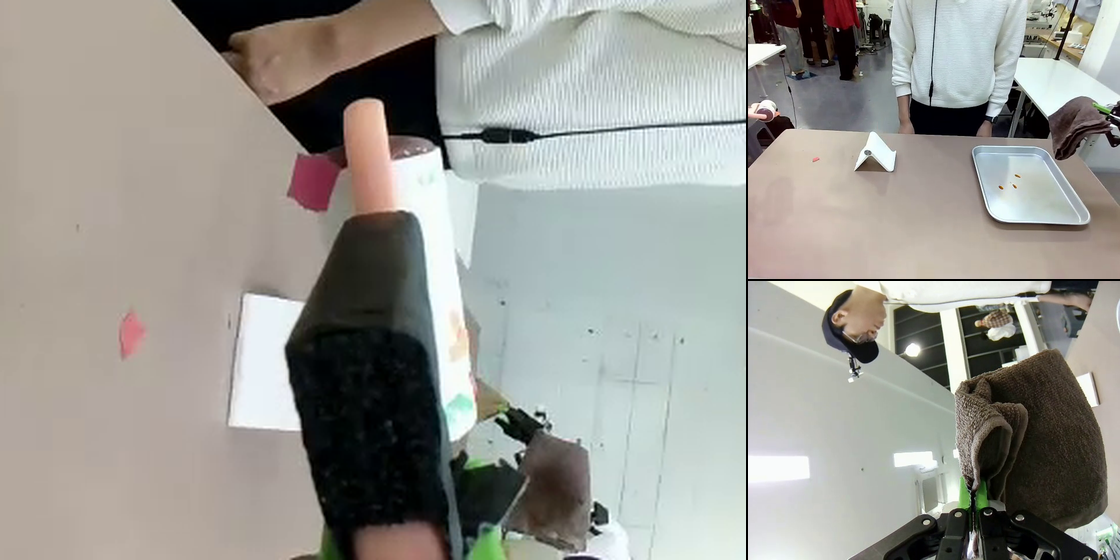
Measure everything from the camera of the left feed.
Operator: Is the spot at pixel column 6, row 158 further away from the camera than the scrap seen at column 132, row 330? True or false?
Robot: False
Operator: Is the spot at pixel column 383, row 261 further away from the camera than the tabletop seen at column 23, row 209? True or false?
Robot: False
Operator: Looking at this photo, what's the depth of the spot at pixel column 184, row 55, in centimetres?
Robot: 42.7 cm
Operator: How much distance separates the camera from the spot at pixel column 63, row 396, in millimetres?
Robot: 344 mm
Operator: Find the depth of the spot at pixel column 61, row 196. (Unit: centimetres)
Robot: 33.2 cm
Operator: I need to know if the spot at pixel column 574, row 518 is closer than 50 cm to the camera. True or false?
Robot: False
